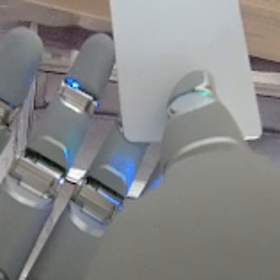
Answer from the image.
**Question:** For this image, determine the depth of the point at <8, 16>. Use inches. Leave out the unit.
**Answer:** 25.3

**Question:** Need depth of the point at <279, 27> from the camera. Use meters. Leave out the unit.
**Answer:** 0.500

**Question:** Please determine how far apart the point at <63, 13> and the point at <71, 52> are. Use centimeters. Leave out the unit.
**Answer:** 5.6

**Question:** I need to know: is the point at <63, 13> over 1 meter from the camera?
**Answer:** no

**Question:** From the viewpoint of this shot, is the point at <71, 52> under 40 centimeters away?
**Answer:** no

